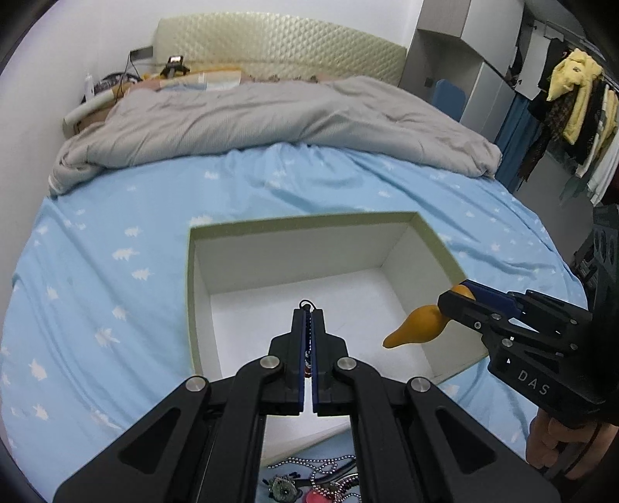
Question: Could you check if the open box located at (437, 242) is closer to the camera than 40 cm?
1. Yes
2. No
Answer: 1

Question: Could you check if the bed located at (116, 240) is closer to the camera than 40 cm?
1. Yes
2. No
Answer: 1

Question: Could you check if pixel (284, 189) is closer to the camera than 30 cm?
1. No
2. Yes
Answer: 1

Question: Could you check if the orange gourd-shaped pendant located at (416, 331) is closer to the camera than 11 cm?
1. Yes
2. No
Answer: 2

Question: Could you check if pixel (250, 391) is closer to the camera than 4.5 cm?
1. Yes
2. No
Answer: 2

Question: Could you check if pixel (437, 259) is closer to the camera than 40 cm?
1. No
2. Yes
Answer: 2

